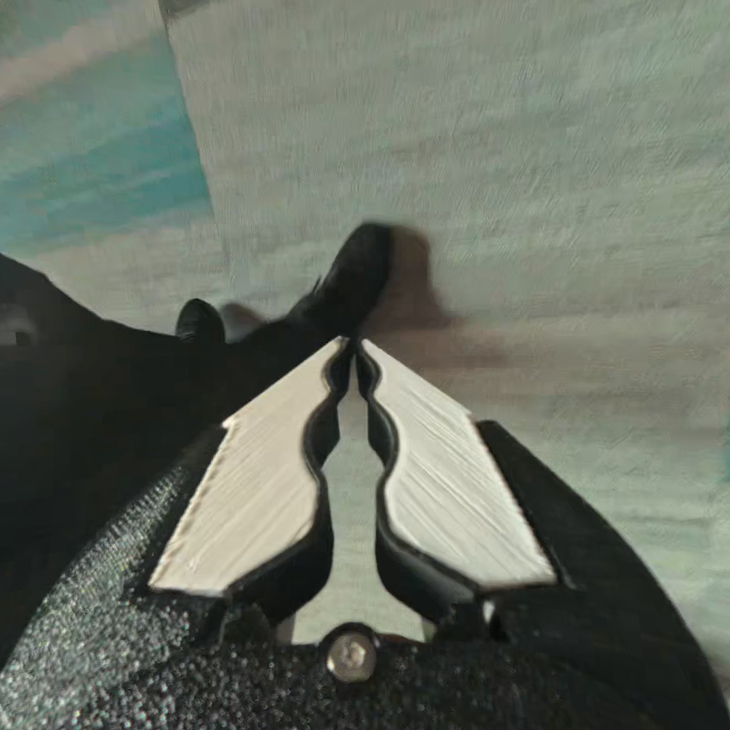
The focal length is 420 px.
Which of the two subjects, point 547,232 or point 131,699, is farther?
point 547,232

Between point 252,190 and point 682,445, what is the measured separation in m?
0.939

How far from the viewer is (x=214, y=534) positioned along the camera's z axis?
0.226ft

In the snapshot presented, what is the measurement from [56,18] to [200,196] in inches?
16.61

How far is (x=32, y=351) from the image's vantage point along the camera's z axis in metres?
0.312

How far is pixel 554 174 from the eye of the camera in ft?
2.266

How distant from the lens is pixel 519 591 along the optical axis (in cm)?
6.2

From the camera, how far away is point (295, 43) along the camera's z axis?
2.421 feet

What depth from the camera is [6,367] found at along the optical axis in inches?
11.31

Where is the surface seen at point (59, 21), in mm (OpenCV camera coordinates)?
(-598, -667, 851)

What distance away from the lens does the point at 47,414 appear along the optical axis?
290 mm

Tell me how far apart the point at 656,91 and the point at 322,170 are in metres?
0.518

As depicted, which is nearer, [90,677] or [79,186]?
[90,677]

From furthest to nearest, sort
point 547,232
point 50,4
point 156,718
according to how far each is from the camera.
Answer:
point 50,4, point 547,232, point 156,718

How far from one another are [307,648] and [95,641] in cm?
2.9

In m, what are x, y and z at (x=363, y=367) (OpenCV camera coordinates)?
(-0.001, 0.001, 0.127)

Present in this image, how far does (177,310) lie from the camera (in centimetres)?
100.8

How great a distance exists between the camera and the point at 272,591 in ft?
0.209

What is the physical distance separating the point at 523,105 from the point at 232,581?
31.11 inches

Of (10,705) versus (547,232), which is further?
(547,232)

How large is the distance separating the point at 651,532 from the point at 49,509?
0.993 m

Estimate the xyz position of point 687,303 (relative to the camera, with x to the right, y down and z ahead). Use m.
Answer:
(0.518, -0.096, 0.694)

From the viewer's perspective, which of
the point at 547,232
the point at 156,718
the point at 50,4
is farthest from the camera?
the point at 50,4
